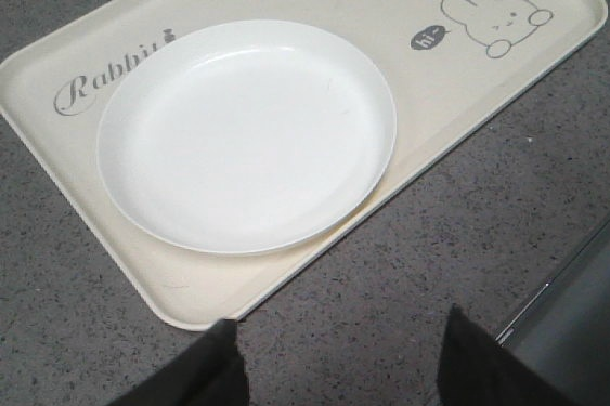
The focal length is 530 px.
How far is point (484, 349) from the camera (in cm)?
10.2
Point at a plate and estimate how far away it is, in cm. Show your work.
Location: (246, 135)
Edges: (98, 137), (394, 137)
Size in pixels = 394 - 98 = 296 px
True size ≈ 18.4 cm
Distance from the camera = focal length * true size / size in pixels = 530 * 18.4 / 296 = 32.9 cm
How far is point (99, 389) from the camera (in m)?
0.275
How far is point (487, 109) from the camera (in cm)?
35.4
